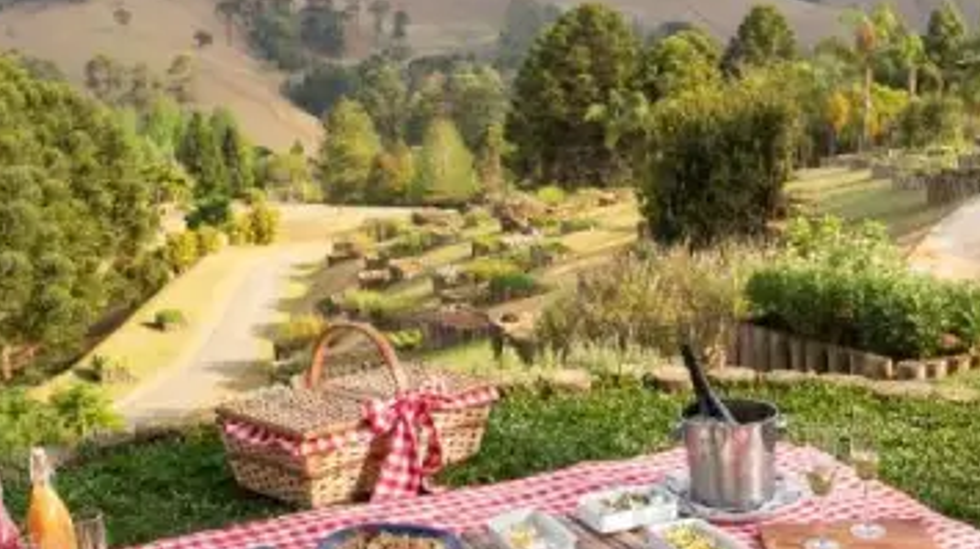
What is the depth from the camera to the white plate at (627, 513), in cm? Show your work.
Opposite edges: (576, 517), (679, 500)
True size across the view ~ 29.6 cm
Apparent size = sqrt((679 - 576)**2 + (517 - 500)**2) = 104 px
Focal length ~ 1410 px
Depth = focal length * true size / apparent size = 1410 * 29.6 / 104 = 401.3 cm
